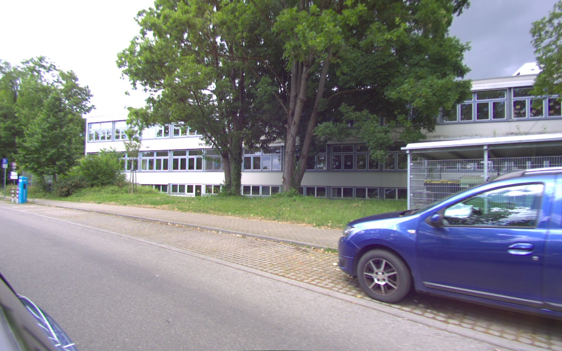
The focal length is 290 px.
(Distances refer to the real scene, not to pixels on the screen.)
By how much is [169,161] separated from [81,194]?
12347mm

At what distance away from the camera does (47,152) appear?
2267 centimetres

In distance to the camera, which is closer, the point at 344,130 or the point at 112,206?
the point at 344,130

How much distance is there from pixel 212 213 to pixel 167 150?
24.8 metres

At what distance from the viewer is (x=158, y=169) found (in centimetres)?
3817

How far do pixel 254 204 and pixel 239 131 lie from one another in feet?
16.5

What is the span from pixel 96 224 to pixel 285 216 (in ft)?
21.3

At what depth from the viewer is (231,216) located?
11.0 m

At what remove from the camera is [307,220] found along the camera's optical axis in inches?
367

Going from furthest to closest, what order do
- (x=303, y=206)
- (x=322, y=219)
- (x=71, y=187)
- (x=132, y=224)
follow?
1. (x=71, y=187)
2. (x=303, y=206)
3. (x=132, y=224)
4. (x=322, y=219)

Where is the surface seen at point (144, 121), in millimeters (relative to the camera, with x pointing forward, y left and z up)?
(18648, 8442, 3311)

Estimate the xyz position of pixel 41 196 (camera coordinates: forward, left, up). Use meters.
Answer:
(23.85, 19.20, -1.73)

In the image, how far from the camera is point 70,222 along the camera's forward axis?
409 inches

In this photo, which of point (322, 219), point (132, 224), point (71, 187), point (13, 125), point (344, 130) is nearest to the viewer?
point (322, 219)

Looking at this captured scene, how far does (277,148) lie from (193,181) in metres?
10.4

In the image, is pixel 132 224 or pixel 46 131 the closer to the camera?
pixel 132 224

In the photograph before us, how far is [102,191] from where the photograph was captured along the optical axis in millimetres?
23305

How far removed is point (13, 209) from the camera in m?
15.6

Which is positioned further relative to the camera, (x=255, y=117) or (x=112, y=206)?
(x=255, y=117)

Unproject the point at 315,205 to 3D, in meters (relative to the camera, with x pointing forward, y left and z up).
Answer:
(13.69, -1.83, -1.40)

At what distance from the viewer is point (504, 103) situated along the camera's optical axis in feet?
77.0

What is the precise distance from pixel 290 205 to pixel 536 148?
8.76 m

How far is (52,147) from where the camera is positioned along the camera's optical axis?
23.9 meters
